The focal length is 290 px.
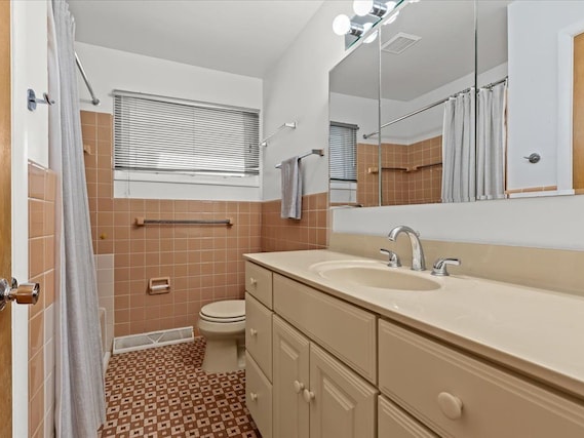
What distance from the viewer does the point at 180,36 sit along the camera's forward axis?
2.07 metres

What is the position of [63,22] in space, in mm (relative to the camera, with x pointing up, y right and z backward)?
(861, -1002, -1244)

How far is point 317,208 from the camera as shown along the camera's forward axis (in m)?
1.86

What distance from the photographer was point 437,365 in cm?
52

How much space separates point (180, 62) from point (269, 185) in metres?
1.26

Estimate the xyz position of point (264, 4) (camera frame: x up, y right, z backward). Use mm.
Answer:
(1305, -171, -1776)

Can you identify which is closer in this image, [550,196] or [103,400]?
[550,196]

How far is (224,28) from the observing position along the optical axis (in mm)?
1995

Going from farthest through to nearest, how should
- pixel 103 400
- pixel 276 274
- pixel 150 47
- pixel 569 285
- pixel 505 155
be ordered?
pixel 150 47, pixel 103 400, pixel 276 274, pixel 505 155, pixel 569 285

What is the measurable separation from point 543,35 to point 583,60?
0.46 ft

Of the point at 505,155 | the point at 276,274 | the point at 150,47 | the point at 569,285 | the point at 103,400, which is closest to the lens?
the point at 569,285

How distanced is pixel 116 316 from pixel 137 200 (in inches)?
36.2

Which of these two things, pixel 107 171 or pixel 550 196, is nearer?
pixel 550 196

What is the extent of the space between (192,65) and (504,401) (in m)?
2.81

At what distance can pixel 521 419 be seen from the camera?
41 centimetres

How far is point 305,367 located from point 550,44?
3.85 ft

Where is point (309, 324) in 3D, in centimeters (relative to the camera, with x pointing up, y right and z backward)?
(-33, 5, -92)

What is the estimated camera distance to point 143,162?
7.62 ft

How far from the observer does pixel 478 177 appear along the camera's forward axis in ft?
3.36

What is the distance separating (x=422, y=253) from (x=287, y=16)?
1.73 m

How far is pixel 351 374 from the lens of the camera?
73cm

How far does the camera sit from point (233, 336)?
192 cm

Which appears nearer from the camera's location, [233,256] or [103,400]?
[103,400]
